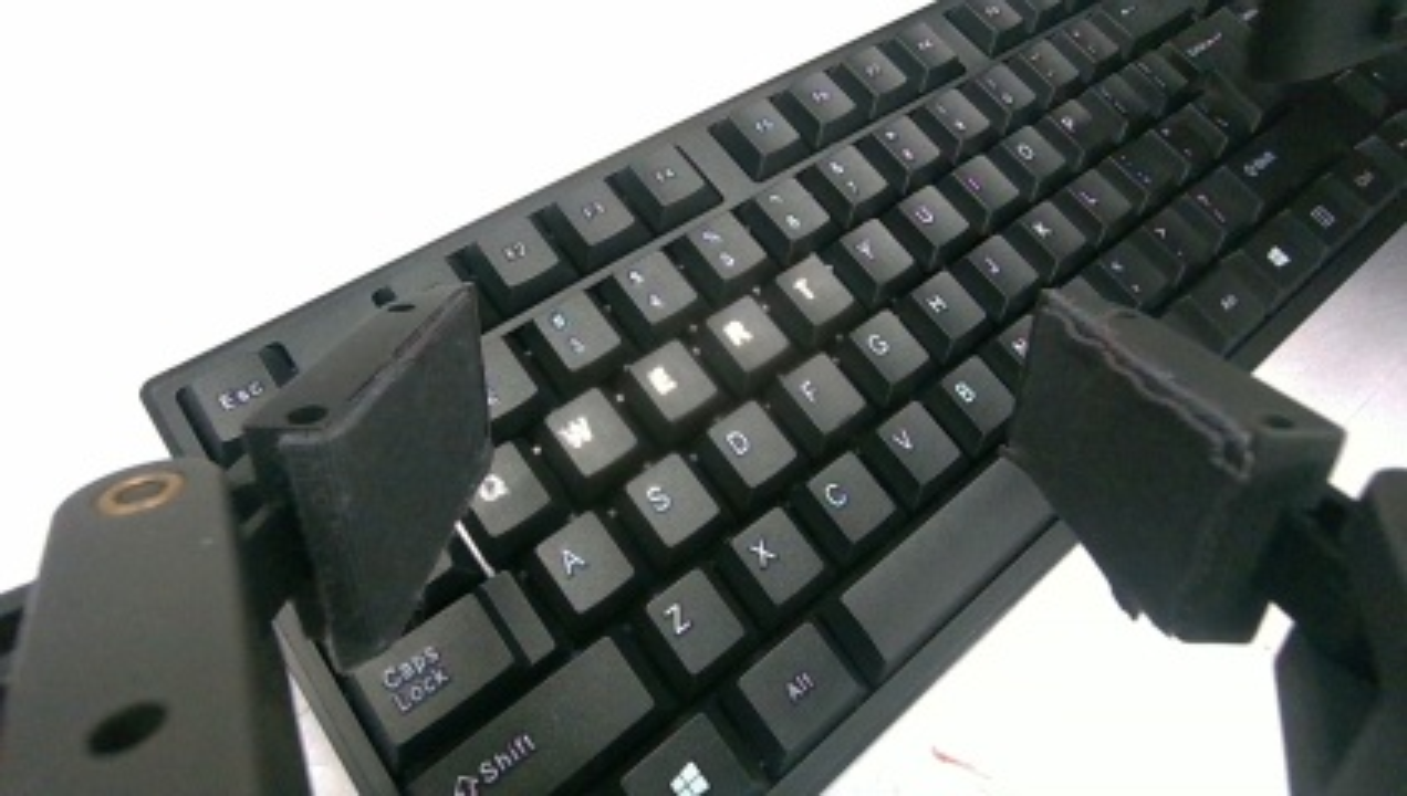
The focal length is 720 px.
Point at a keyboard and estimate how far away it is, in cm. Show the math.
Pixel: (758, 290)
Endpoints: (709, 114), (968, 641)
Size in the image = sqrt((968 - 709)^2 + (641 - 114)^2) = 587 px
Real size: about 13.1 cm
Depth = focal length * real size / size in the image = 720 * 13.1 / 587 = 16.1 cm
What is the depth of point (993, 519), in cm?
14.3
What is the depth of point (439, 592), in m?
0.122
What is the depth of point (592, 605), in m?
0.122
